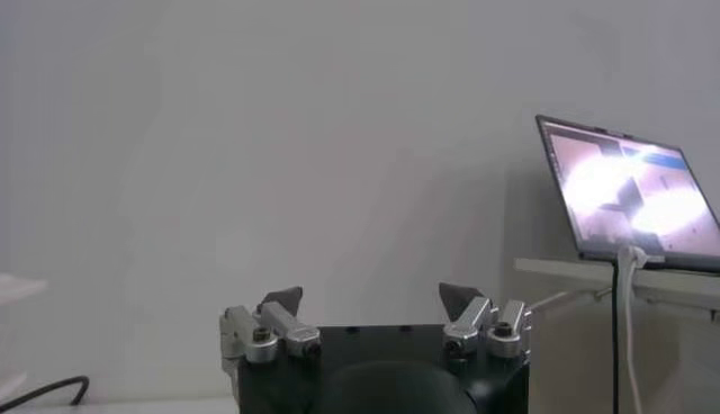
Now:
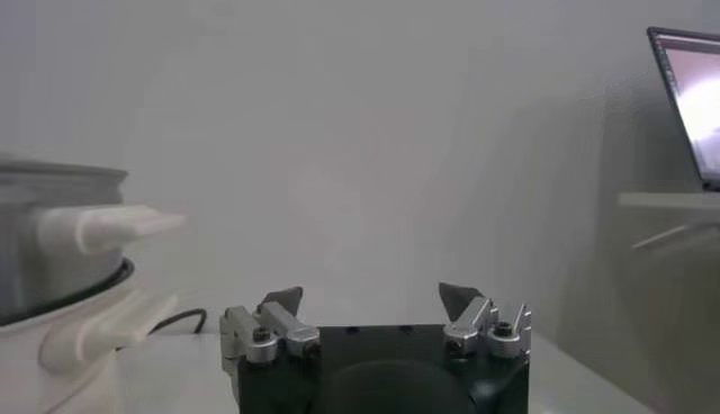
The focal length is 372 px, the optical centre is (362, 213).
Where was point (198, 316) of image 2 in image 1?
[78, 385]
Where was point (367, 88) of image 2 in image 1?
[286, 148]
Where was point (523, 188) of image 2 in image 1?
[434, 250]
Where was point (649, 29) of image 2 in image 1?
[537, 117]
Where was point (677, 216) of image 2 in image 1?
[560, 283]
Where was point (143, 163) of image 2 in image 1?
[31, 211]
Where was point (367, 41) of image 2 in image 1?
[289, 104]
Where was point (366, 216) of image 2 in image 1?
[278, 274]
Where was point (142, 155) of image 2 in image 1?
[31, 203]
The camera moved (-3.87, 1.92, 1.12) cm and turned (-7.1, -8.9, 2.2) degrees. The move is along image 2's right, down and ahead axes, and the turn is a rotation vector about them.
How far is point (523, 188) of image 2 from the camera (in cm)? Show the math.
Match in image 1: (434, 250)
Lens distortion: small
With the camera's turn undone = (434, 250) rotated by (7.1, 8.9, -2.2) degrees = (496, 200)
Parallax in x = 496 - 523 = -27 px
Pixels from centre = 496 - 362 = 134 px
Depth = (focal length * move right - pixels from centre * move ahead) / parallax = (372 * (-3.87) - 134 * 1.12) / (-27) = (-1439.64 - 150.08) / (-27) = -1589.72 / (-27) = 58.9 cm
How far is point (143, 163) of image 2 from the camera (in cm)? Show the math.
Match in image 1: (31, 211)
Lens distortion: small
With the camera's turn undone = (31, 211) rotated by (7.1, 8.9, -2.2) degrees = (120, 178)
Parallax in x = 120 - 143 = -23 px
Pixels from centre = 120 - 362 = -242 px
Depth = (focal length * move right - pixels from centre * move ahead) / parallax = (372 * (-3.87) - (-242) * 1.12) / (-23) = (-1439.64 - (-271.04)) / (-23) = -1168.6 / (-23) = 50.8 cm
